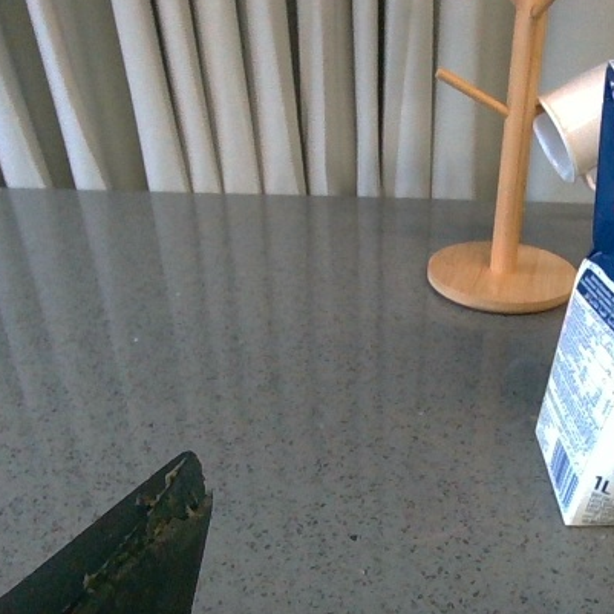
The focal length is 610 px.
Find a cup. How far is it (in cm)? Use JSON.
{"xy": [567, 130], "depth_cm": 43.1}
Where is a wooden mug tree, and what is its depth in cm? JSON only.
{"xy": [498, 276], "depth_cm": 50.7}
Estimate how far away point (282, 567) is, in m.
0.265
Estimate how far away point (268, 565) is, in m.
0.266
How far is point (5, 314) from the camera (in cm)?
45.5
